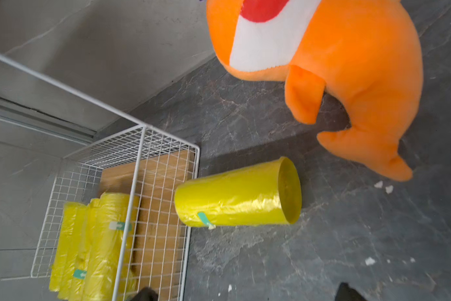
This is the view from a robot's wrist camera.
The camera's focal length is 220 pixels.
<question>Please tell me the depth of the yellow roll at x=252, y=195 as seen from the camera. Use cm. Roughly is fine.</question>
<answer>Estimated at 18 cm.</answer>
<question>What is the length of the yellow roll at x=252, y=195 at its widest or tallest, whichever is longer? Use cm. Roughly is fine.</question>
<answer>13 cm, roughly.</answer>
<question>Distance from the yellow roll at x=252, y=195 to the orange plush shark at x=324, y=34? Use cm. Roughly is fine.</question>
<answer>12 cm or so.</answer>
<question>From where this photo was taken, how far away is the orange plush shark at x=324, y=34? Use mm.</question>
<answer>152 mm.</answer>
